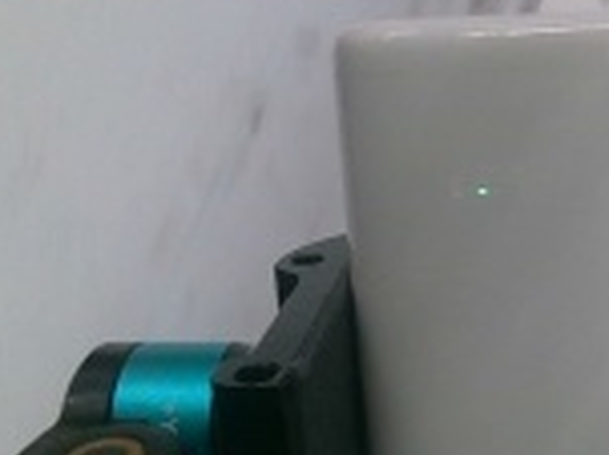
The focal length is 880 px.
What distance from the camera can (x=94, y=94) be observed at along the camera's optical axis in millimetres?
319

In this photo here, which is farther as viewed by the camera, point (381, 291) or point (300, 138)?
point (300, 138)

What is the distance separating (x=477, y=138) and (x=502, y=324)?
0.019 meters

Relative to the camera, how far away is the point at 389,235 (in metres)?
0.089

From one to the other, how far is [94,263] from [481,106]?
9.35 inches

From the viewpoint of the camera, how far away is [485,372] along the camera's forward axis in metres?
0.089

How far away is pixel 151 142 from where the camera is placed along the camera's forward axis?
1.021ft

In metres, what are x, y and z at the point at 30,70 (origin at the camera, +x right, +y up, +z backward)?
(-0.088, 0.051, -0.325)

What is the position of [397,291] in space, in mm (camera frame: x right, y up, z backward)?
(10, -7, -90)

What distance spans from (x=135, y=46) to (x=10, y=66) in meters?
0.042

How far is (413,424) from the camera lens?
0.092 metres

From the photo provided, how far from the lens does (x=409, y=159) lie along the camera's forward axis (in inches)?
3.43

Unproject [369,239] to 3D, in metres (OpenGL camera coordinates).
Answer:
(0.007, -0.001, -0.091)

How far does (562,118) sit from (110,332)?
0.237 metres

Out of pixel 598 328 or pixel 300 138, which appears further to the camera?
pixel 300 138

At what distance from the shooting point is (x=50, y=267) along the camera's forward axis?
0.308 meters

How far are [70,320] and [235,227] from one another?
0.196ft

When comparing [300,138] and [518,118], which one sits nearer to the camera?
[518,118]

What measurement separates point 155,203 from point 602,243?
236 mm

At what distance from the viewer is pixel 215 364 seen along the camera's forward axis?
90mm

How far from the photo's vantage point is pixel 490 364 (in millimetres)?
88
